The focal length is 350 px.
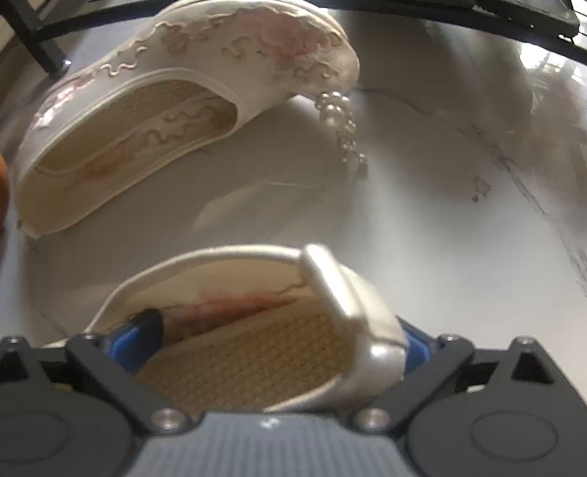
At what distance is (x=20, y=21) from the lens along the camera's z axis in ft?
0.63

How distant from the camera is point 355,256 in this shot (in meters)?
0.19

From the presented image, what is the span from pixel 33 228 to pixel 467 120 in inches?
11.96

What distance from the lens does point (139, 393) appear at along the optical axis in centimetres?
6.5

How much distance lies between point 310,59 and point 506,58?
0.22m

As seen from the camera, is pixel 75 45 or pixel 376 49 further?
pixel 75 45

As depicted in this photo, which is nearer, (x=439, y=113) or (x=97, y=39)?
(x=439, y=113)

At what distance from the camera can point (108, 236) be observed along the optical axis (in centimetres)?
20.0

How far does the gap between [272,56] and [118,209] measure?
0.14 metres

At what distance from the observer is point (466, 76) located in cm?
23.3

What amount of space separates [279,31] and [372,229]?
0.12 m

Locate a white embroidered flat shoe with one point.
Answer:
(266, 328)

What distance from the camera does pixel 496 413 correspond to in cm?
5.6

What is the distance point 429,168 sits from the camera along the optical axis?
0.673ft

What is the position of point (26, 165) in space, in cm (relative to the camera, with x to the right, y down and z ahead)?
(-15.1, -4.2, 15.1)

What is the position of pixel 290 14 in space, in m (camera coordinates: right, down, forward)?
(0.000, -0.117, 0.154)

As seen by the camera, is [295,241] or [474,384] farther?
[295,241]

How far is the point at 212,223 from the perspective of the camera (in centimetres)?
19.9
